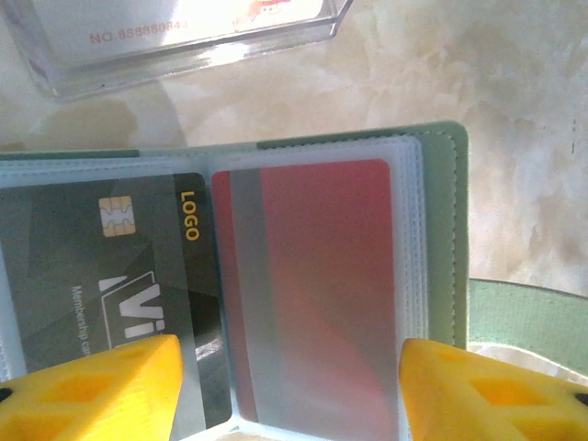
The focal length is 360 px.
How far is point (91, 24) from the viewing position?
90mm

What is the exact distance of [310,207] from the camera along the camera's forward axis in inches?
3.77

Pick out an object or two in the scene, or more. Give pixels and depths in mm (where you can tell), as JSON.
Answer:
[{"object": "card holder", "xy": [447, 230], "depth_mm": 89}, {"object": "dark card", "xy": [102, 265], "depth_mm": 99}, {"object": "clear box", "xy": [183, 45]}, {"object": "red card", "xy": [321, 284], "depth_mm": 99}, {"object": "tabletop", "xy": [514, 110], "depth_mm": 196}]

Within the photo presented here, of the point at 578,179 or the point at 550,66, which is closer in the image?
the point at 550,66

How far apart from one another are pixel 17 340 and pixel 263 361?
0.217ft

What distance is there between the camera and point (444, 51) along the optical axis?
170 mm

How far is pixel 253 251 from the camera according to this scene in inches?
4.16

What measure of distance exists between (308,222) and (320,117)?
0.204 ft

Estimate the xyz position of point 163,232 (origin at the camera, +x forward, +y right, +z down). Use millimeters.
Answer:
(106, -37, 3)

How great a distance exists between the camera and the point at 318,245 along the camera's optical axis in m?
0.097

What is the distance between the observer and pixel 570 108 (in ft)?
0.720

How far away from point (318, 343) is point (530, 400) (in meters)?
0.052

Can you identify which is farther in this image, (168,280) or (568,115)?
(568,115)

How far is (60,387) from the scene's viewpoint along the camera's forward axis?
0.224 ft

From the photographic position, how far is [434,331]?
0.315 ft

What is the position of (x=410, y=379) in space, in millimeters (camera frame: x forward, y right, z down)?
(87, 30, 38)

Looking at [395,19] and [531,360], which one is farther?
[531,360]
